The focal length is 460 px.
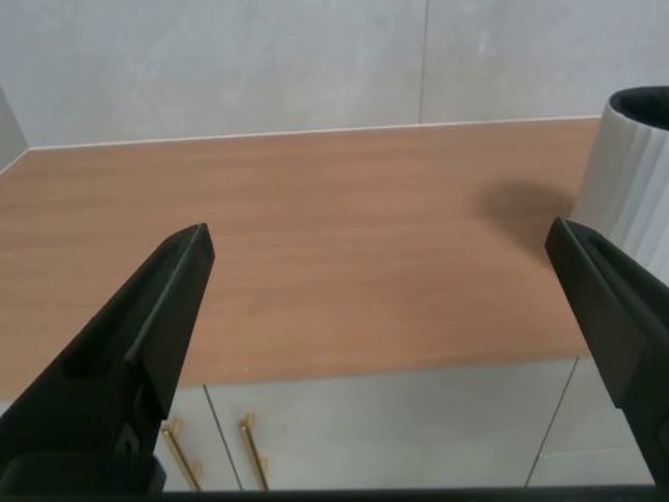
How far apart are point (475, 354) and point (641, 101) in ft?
0.927

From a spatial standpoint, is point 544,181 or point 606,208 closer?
point 606,208

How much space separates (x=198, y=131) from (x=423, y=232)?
0.505 metres

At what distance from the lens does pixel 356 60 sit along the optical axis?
80.2 centimetres

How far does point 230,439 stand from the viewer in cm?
47.1

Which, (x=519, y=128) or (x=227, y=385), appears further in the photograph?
(x=519, y=128)

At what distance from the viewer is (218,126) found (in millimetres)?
864

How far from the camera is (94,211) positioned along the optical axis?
68.0cm

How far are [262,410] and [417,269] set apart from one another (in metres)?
0.230

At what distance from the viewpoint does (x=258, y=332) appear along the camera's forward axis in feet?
1.527

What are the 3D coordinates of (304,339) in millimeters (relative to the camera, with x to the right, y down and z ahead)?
(-30, 88, 455)

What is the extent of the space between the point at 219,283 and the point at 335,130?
45.9cm

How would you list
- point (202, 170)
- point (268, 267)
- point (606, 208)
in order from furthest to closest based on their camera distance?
point (202, 170) → point (268, 267) → point (606, 208)

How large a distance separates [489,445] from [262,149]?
1.939 ft

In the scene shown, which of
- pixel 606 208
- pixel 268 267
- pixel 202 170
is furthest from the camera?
pixel 202 170

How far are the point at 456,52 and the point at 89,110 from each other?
667mm

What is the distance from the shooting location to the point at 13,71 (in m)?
0.795

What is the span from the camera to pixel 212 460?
0.497 m

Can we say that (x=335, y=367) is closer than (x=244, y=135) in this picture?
Yes

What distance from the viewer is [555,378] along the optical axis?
17.51 inches

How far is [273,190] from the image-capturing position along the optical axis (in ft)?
2.293

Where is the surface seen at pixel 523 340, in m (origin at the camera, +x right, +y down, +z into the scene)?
(0.184, 0.087, 0.437)

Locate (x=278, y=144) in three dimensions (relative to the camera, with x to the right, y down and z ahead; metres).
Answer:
(-0.103, -0.195, 0.838)
